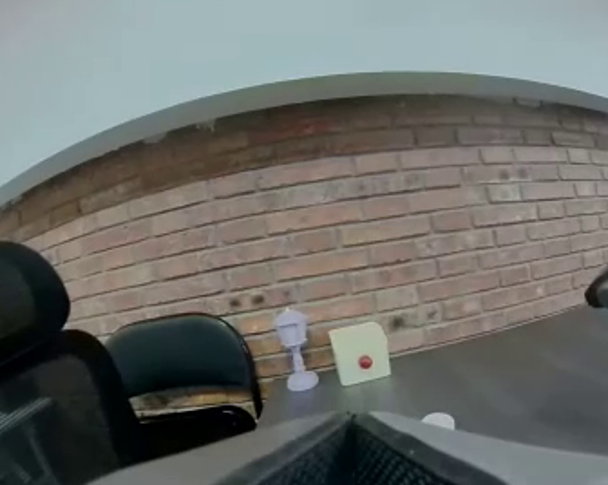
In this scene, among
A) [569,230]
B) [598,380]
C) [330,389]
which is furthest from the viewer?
[569,230]

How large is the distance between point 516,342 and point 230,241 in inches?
30.55

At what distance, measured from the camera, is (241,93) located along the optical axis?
59.1 cm

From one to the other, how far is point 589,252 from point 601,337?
1.271 ft

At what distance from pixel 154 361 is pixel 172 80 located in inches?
26.53

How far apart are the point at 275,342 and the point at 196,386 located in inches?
9.56

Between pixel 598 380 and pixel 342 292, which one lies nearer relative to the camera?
pixel 598 380

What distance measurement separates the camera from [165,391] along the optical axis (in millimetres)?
683

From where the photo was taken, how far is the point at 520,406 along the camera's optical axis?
1.010 ft

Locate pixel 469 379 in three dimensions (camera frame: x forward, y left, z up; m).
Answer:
(0.440, -0.330, -0.272)

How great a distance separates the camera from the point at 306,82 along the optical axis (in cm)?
58.1

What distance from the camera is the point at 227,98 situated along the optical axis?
23.59 inches

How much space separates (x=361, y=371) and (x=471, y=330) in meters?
0.358

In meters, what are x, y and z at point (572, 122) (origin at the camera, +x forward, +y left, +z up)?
(0.655, -0.902, 0.467)

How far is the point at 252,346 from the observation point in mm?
675

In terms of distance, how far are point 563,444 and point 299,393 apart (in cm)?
50.8

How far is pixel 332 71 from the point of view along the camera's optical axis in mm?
561

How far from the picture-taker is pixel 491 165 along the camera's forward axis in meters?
0.666

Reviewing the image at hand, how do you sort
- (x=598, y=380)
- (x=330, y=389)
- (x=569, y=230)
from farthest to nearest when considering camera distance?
(x=569, y=230)
(x=330, y=389)
(x=598, y=380)

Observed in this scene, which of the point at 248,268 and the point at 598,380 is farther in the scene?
the point at 248,268

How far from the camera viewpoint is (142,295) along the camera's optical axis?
2.312 feet

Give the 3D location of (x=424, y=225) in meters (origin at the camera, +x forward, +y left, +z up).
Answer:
(0.668, -0.310, 0.051)

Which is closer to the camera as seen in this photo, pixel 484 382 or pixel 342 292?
pixel 484 382
